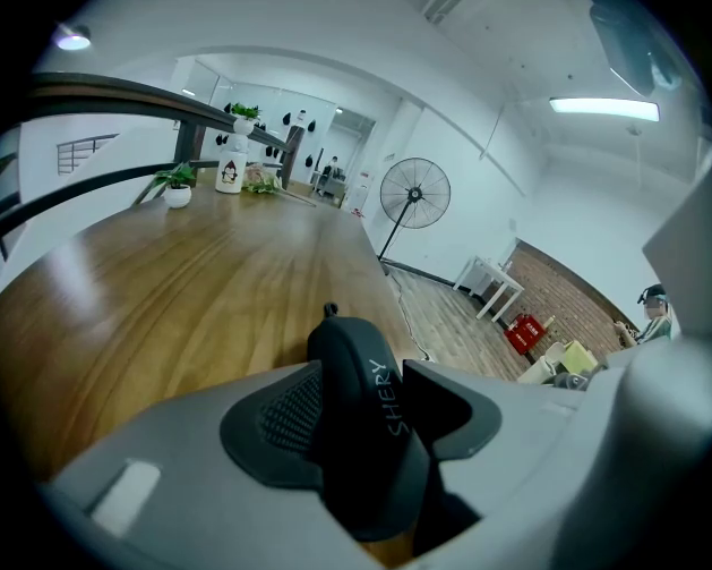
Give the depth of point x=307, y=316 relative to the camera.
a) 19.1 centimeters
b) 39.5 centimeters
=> a)
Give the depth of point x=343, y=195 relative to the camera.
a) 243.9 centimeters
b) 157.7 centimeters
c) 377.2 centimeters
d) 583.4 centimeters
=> c)
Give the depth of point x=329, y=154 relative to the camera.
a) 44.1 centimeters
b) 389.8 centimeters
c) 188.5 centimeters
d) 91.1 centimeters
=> b)
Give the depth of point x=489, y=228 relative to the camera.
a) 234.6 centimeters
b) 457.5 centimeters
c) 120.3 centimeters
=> a)
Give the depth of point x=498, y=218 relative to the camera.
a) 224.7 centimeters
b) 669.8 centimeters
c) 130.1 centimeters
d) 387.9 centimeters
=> a)
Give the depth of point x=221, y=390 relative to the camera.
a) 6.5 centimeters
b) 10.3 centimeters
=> a)
